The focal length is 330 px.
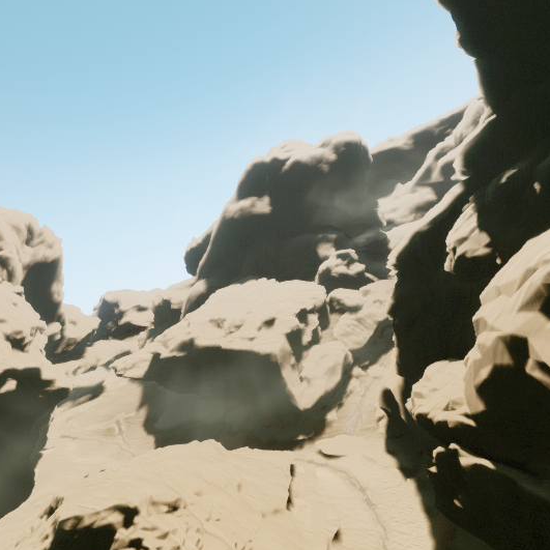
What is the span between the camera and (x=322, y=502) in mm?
25577

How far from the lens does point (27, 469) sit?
3974 centimetres

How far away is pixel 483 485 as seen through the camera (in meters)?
14.0

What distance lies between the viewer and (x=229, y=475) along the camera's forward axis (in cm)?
2293

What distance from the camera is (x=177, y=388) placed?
5360 cm

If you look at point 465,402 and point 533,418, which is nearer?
point 533,418

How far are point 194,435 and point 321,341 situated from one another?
25.7 m

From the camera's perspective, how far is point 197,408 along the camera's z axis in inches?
2162

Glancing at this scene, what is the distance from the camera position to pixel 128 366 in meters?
51.8

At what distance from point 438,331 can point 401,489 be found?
534 inches

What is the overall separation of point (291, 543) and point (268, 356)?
23.5 meters

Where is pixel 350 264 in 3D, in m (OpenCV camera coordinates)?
(13.98, -1.65, 63.36)

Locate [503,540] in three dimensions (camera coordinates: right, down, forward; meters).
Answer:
(9.66, 11.28, 13.94)

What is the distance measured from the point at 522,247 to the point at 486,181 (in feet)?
22.5

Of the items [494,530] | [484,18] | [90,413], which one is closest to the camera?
[494,530]

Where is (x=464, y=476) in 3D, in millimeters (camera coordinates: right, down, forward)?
(8400, 9046, 14731)

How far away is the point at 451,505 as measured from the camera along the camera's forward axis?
16.0 metres

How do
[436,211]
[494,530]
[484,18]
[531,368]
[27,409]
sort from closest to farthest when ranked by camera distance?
[531,368] → [494,530] → [484,18] → [436,211] → [27,409]

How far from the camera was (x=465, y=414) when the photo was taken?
51.9ft

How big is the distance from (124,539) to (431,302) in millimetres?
24231

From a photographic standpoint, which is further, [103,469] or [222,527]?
[103,469]

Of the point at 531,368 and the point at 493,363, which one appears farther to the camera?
the point at 493,363

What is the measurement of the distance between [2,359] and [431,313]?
51.2 metres
